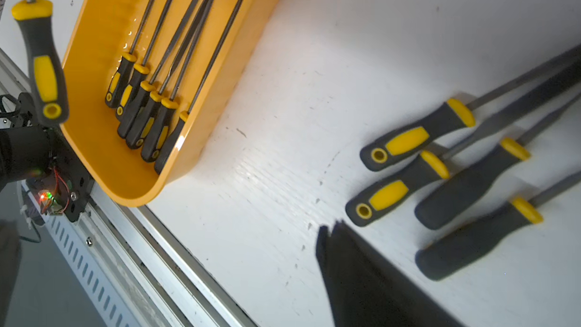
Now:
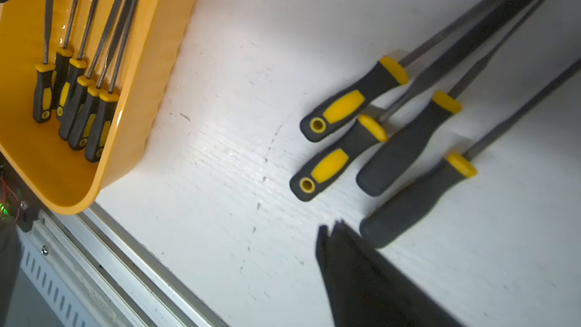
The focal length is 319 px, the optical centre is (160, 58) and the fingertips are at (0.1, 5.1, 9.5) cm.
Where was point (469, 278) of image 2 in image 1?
[527, 324]
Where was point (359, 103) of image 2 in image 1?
[423, 140]
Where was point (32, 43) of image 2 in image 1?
[102, 45]
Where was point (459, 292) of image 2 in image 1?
out of view
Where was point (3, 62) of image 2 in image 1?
[76, 59]
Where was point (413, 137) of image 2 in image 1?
[477, 178]
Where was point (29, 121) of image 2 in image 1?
[92, 117]
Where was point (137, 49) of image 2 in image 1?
[201, 63]
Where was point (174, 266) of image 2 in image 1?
[217, 273]
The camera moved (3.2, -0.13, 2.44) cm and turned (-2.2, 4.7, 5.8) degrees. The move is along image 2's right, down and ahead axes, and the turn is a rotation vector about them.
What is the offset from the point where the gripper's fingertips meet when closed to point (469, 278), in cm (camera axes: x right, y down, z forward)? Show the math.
Match in image 1: (527, 324)
Lens distortion: small, but non-square pixels can throw off triangulation
Depth ≈ 15.8 cm
Right of the camera ≈ 15.4 cm
Down from the camera ≈ 10.2 cm
From the fingertips = (right, down, depth) − fingertips = (15.4, 10.2, 15.8) − (0.1, 5.1, 9.5) = (15.3, 5.1, 6.3) cm
Between the fingers? no
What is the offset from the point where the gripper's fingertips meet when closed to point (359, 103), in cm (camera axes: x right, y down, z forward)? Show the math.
Match in image 1: (423, 140)
Lens distortion: small
Corrected for the turn = (423, 140) rotated by (2.2, -4.7, -5.8) degrees = (386, 99)
Disparity in x = 386 − 359 = 27 px
Pixels from centre = 386 − 160 = 226 px
Depth = (focal length × move right − pixels from centre × move ahead) / disparity = (319 × 3.2 − 226 × 2.44) / 27 = (1020.8 − 551.44) / 27 = 469.36 / 27 = 17.4 cm
Right of the camera ≈ 10.9 cm
Down from the camera ≈ 2.3 cm
From the fingertips = (right, down, depth) − fingertips = (10.9, 2.3, 17.4) − (0.1, 5.1, 9.5) = (10.8, -2.8, 7.9) cm
Between the fingers? no
